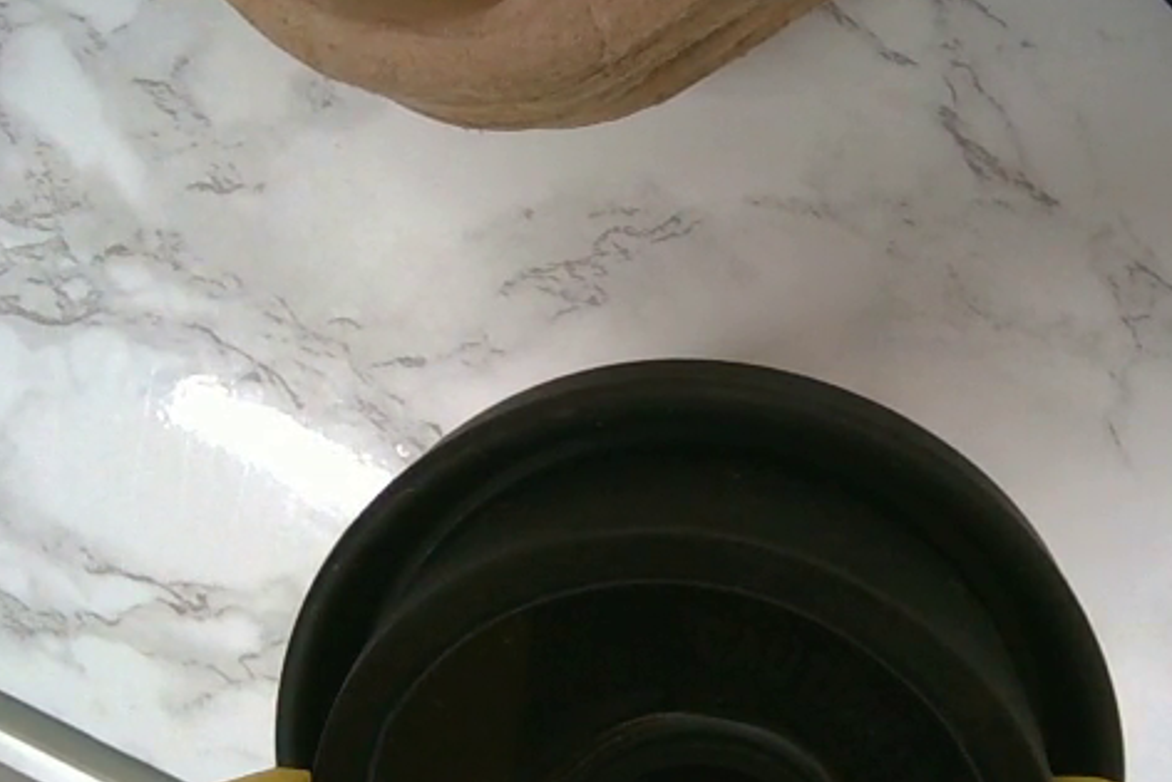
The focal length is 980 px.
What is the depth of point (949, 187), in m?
0.193
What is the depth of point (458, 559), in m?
0.084
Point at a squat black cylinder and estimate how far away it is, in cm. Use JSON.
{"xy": [689, 693], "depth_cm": 8.4}
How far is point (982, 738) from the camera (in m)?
0.079
